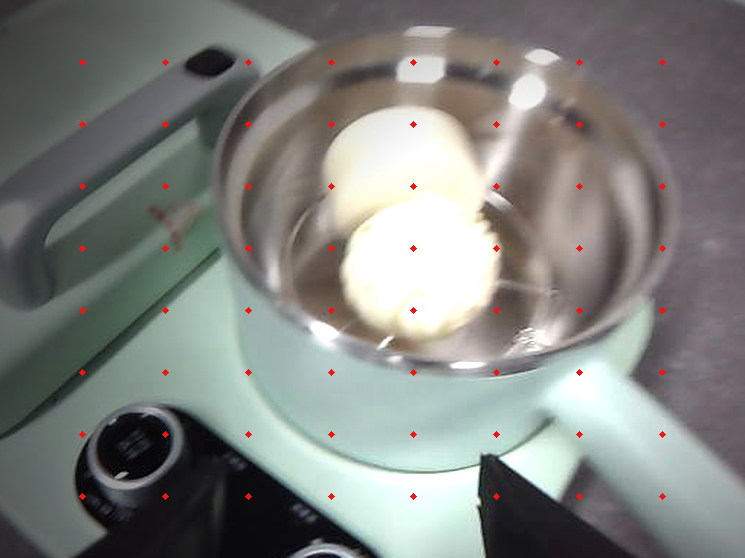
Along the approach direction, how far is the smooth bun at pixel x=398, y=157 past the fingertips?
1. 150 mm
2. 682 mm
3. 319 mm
1
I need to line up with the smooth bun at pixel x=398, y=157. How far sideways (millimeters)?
right 17 mm
